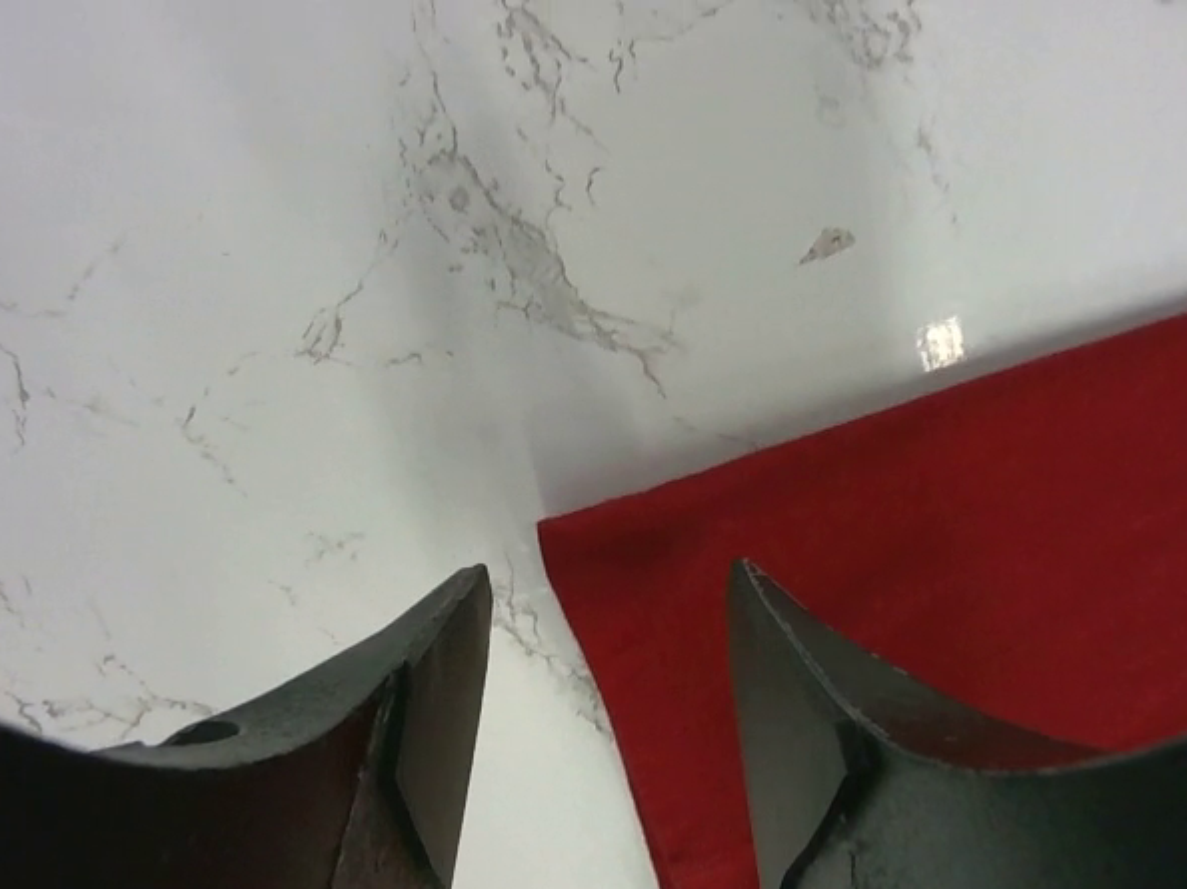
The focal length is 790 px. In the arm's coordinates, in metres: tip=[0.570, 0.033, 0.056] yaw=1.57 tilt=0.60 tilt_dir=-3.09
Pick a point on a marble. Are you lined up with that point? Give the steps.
Marble: pixel (264, 240)
Where the gripper would land, going straight down: (612, 518)
Error right in the picture ≈ -0.073 m
Error up in the picture ≈ 0.063 m
Picture right, in the arm's axes = (cos(yaw), sin(yaw)) = (cos(1.57), sin(1.57)) = (0.001, 1.000)
Picture up, in the arm's axes = (-sin(yaw), cos(yaw)) = (-1.000, 0.001)
Move = error right · picture right + error up · picture up = -0.073 · (0.001, 1.000) + 0.063 · (-1.000, 0.001) = (-0.063, -0.073) m
Target = tip + move = (0.570, 0.033) + (-0.063, -0.073) = (0.507, -0.040) m
Length of the move = √((-0.063)² + (-0.073)²) = 0.096 m
Lined up (within 0.02 m)? 0.096 ≥ 0.02, so no
